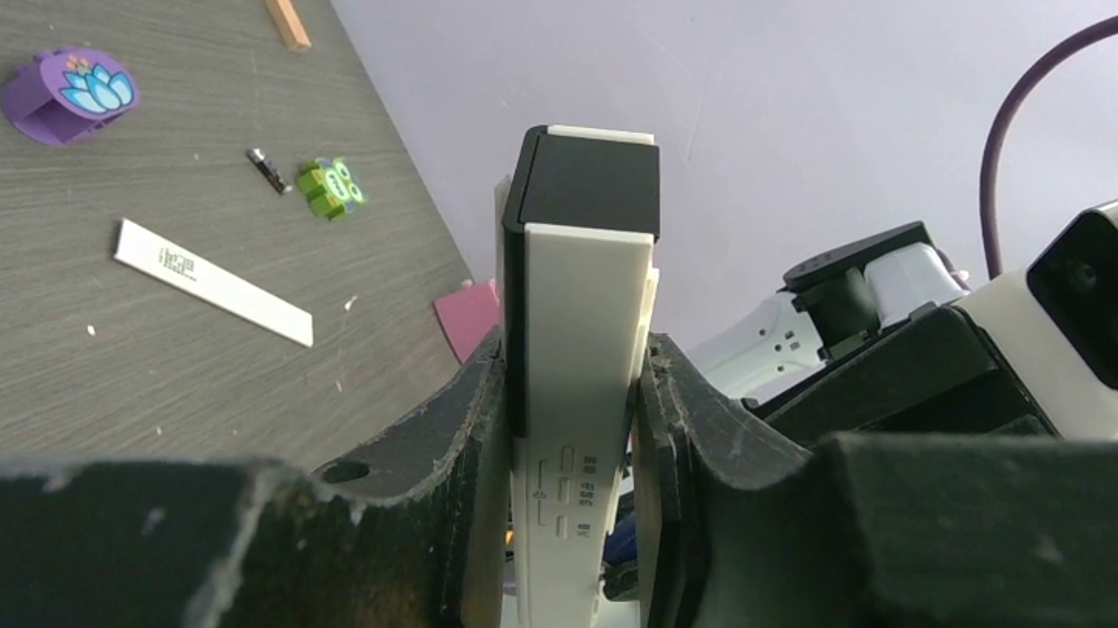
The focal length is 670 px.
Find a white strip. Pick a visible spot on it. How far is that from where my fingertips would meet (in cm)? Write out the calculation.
Where the fingertips would meet: at (580, 341), depth ≈ 14.9 cm
White strip: at (165, 261), depth ≈ 40.2 cm
Ahead = object depth − fingertip depth = 40.2 − 14.9 = 25.3 cm
Right of the fingertips ≈ -25.8 cm
Down from the fingertips ≈ -1.7 cm
Straight-line distance = √(ahead² + right² + down²) = √(25.3² + (-25.8)² + (-1.7)²) = 36.2 cm
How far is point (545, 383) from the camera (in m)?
0.115
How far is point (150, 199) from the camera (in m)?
0.417
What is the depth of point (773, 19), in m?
0.799
